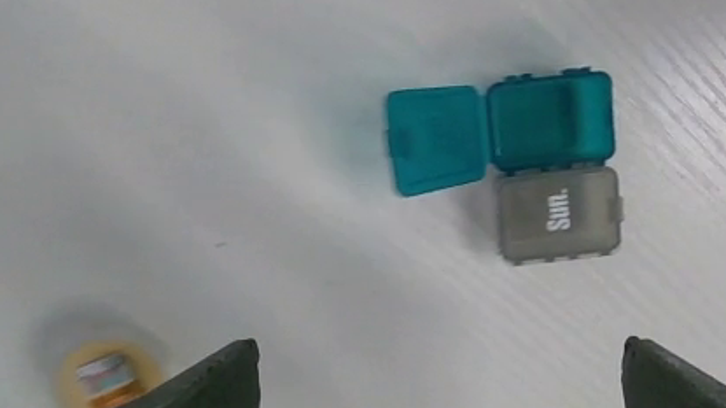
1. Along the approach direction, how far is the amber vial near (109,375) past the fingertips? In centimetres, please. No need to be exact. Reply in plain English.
Only counting the approach direction, the amber vial near (109,375) is forward of the fingertip plane by 4 centimeters.
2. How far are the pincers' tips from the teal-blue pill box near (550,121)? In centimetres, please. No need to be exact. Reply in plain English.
Straight-line range from the fingertips to the teal-blue pill box near (550,121): 9 centimeters.
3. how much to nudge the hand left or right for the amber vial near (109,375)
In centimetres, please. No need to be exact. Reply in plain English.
Laterally, the amber vial near (109,375) lies away from the gripper tips by 11 centimeters left.
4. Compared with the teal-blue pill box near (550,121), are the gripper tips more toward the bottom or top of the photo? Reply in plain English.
The gripper tips are closer to the bottom edge than the teal-blue pill box near (550,121).
